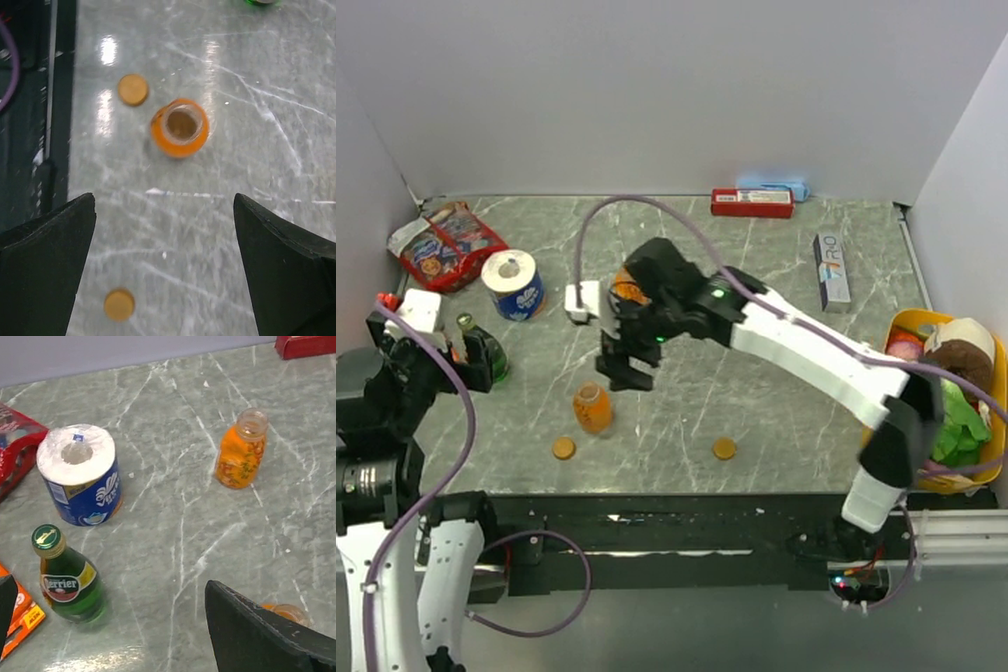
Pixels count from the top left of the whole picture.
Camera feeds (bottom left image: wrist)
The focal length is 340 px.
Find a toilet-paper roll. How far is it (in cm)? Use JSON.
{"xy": [78, 474], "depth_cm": 42.2}
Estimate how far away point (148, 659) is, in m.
0.415
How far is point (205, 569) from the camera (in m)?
0.463
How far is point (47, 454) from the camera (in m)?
0.436
